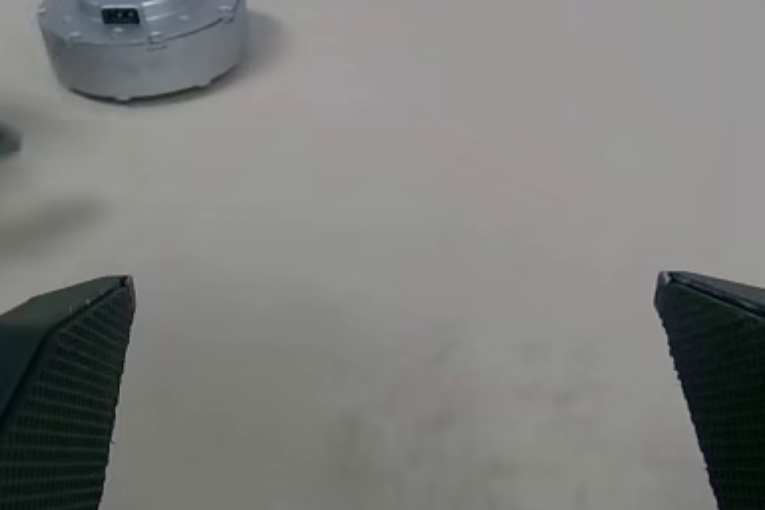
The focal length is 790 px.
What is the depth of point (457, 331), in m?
0.222
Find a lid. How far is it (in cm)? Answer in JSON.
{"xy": [144, 26], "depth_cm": 30.9}
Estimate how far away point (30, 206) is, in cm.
27.5
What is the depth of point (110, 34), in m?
0.307
